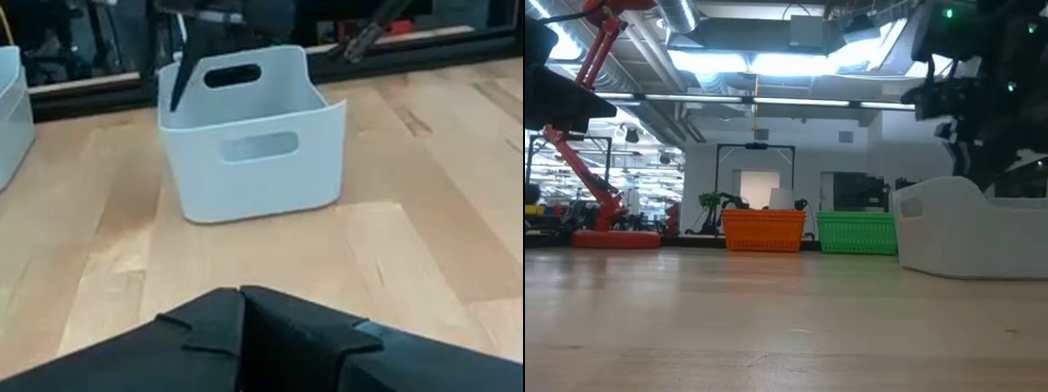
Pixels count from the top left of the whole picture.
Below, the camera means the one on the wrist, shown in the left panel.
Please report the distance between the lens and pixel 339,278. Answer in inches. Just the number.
15.1
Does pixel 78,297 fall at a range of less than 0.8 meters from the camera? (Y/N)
Y
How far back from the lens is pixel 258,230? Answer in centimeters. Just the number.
44.7
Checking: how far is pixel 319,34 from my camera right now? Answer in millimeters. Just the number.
915
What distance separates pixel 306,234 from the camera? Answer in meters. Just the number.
0.435
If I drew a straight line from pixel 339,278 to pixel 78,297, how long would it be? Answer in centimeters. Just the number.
17.4
